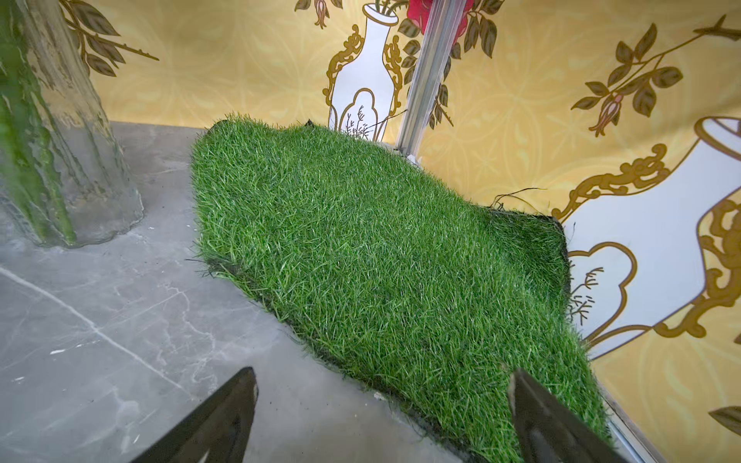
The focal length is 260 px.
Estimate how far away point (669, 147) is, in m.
0.236
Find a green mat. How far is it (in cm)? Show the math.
Location: (381, 261)
Endpoints: (202, 134), (599, 396)
Apparent size = √((599 - 202)² + (396 - 134)²) = 476 px
True size ≈ 47.2 cm
Distance = focal length · true size / apparent size = 260 · 47.2 / 476 = 25.8 cm
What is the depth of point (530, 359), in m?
0.231
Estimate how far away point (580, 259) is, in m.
0.309
